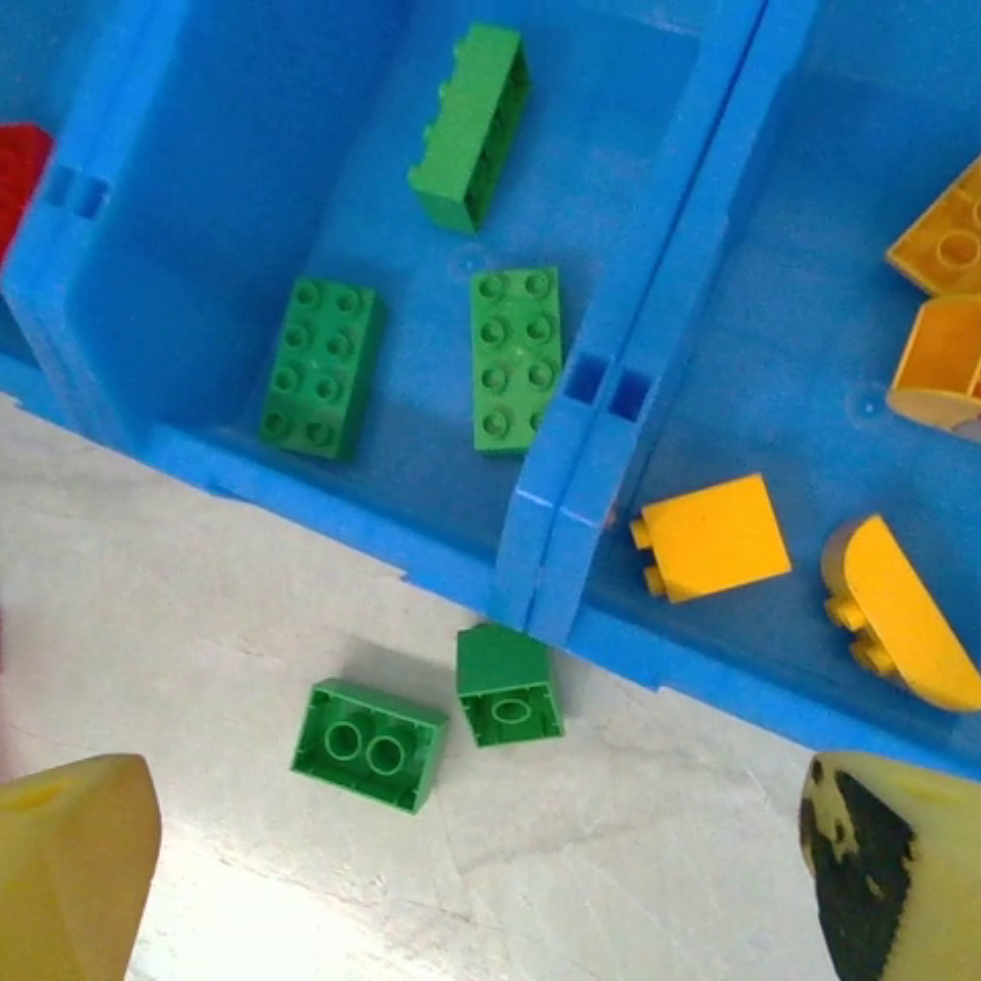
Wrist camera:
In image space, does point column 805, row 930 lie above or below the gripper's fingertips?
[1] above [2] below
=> [2] below
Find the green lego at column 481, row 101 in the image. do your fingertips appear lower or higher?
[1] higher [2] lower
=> [2] lower
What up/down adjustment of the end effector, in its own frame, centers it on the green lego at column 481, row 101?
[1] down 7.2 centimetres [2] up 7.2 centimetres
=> [2] up 7.2 centimetres
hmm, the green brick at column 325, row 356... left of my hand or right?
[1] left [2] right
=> [1] left
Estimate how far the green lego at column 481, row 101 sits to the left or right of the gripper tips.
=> Right 0.3 centimetres
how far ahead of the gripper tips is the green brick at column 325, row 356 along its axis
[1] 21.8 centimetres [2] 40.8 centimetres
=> [1] 21.8 centimetres
